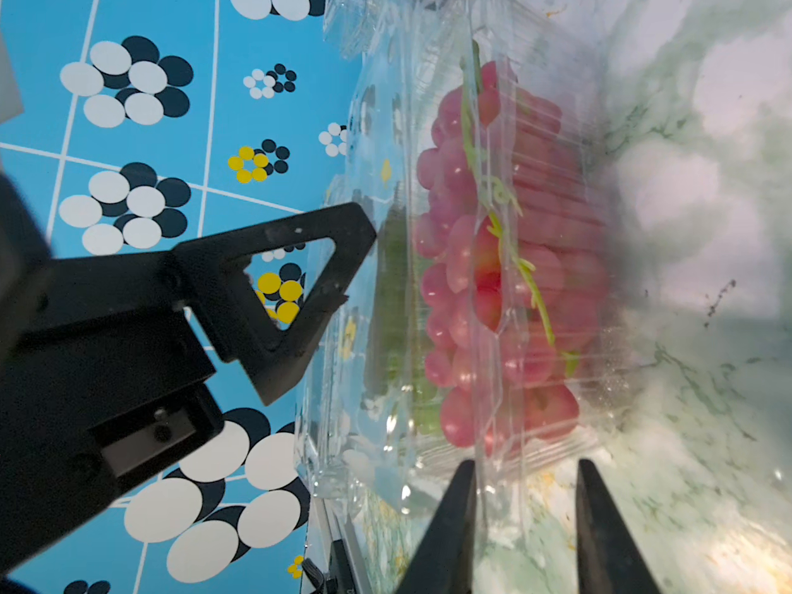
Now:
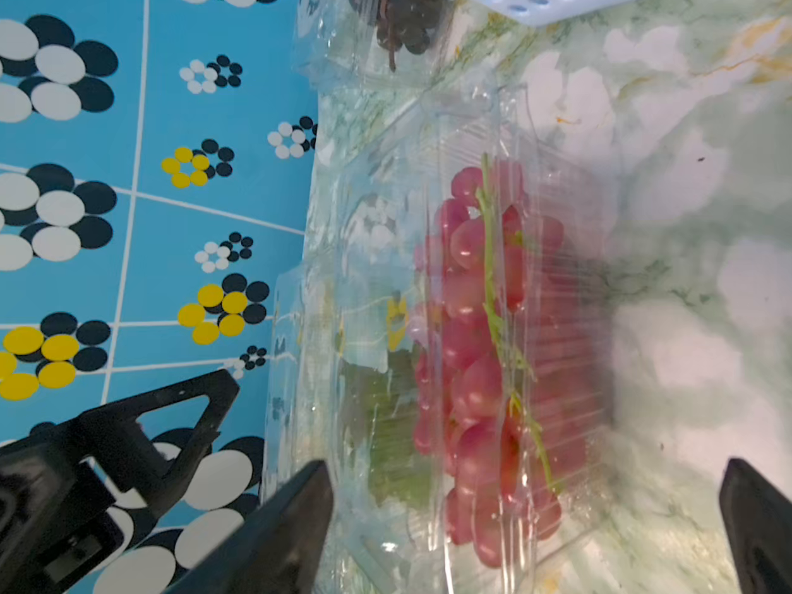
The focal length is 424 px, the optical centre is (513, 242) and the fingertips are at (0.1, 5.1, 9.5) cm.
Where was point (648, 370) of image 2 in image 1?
[631, 220]
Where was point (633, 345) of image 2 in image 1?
[616, 202]
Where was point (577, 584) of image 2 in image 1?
[573, 470]
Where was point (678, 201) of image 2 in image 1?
[654, 38]
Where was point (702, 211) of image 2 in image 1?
[677, 37]
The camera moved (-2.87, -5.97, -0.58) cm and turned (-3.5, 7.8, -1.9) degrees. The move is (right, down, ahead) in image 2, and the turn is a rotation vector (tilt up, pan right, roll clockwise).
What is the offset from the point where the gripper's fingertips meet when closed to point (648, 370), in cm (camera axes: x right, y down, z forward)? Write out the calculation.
In image 1: (631, 220)
Lens distortion: small
With the camera's turn undone = (631, 220) rotated by (3.5, -7.8, 1.9) degrees = (572, 198)
Parallax in y = 198 − 370 = -172 px
Pixels from centre = 198 − 242 = -44 px
Depth = (focal length × move down − pixels from centre × move ahead) ÷ parallax = (424 × (-5.97) − (-44) × (-0.58)) ÷ (-172) = (-2531.28 − 25.52) ÷ (-172) = -2556.8 ÷ (-172) = 14.9 cm
Right of the camera ≈ 4.7 cm
Down from the camera ≈ 4.2 cm
Offset = (right, down, depth) − fingertips = (4.7, 4.2, 14.9) − (0.1, 5.1, 9.5) = (4.6, -0.9, 5.4) cm
If I closed now, would that point be between the fingertips? no
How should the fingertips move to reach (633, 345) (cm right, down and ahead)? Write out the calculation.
In image 1: (616, 202)
Lens distortion: small
With the camera's turn undone = (616, 202) rotated by (3.5, -7.8, 1.9) degrees = (559, 179)
Parallax in y = 179 − 345 = -166 px
Pixels from centre = 179 − 242 = -63 px
Depth = (focal length × move down − pixels from centre × move ahead) ÷ parallax = (424 × (-5.97) − (-63) × (-0.58)) ÷ (-166) = (-2531.28 − 36.54) ÷ (-166) = -2567.82 ÷ (-166) = 15.5 cm
Right of the camera ≈ 4.4 cm
Down from the camera ≈ 3.5 cm
Offset = (right, down, depth) − fingertips = (4.4, 3.5, 15.5) − (0.1, 5.1, 9.5) = (4.3, -1.6, 6.0) cm
If I closed now, would that point be between the fingertips? no
